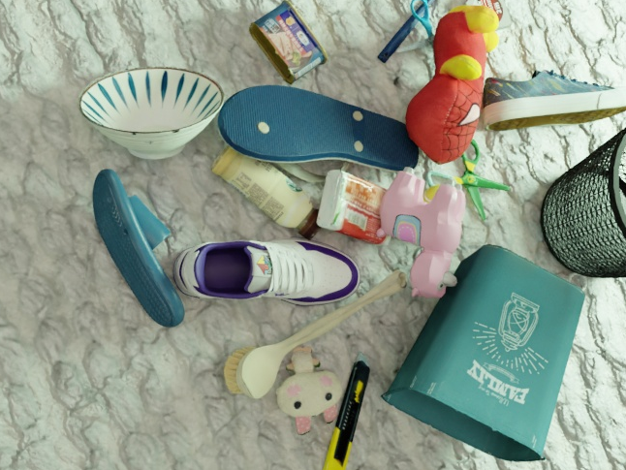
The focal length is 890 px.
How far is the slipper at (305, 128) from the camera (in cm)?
118.8
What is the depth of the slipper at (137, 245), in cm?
110.6
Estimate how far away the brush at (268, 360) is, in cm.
115.0
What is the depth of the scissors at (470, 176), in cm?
126.2
